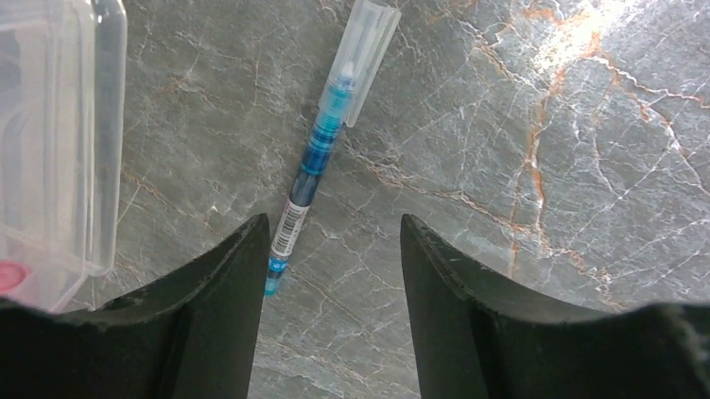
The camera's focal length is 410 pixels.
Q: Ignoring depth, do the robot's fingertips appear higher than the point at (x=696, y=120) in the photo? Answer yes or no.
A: No.
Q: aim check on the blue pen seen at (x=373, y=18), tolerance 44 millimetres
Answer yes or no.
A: no
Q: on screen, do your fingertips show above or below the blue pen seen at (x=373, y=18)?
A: The fingertips appear below the blue pen seen at (x=373, y=18) in the image.
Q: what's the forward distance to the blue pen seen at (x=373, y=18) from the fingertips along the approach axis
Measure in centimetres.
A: 3.6 centimetres from the fingertips.
